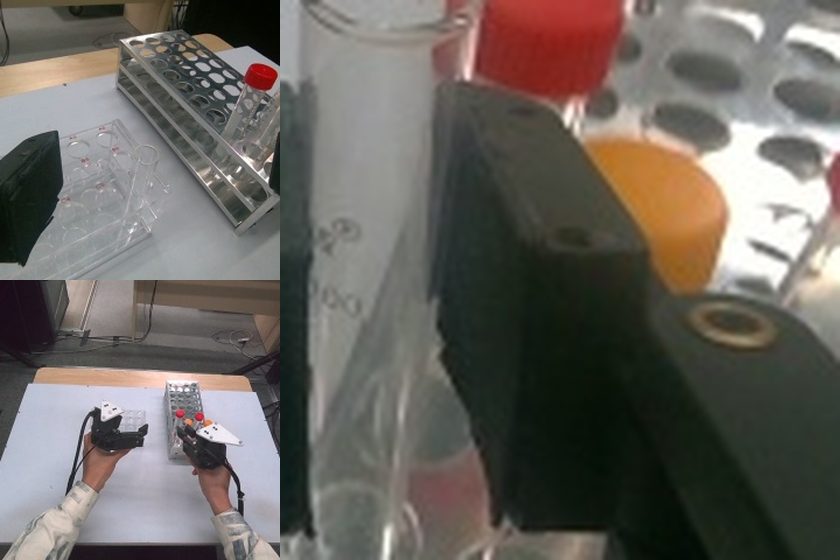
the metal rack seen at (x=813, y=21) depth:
26.7 cm
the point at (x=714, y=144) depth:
22.5 cm
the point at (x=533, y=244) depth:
8.0 cm
